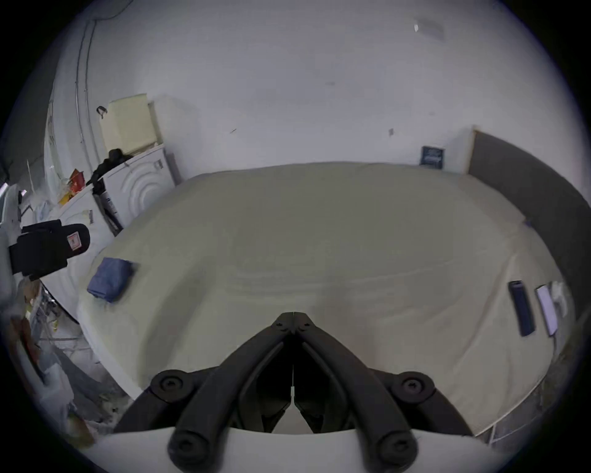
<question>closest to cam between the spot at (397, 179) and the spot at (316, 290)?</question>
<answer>The spot at (316, 290)</answer>
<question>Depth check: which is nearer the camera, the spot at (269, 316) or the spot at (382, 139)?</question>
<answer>The spot at (269, 316)</answer>
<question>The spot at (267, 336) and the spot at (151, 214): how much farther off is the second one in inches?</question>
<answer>25 inches</answer>
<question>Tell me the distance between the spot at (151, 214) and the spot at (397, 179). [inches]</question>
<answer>47 inches</answer>
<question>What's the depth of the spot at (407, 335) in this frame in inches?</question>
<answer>8 inches</answer>
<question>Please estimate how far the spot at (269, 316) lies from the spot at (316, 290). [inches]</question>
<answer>4 inches</answer>
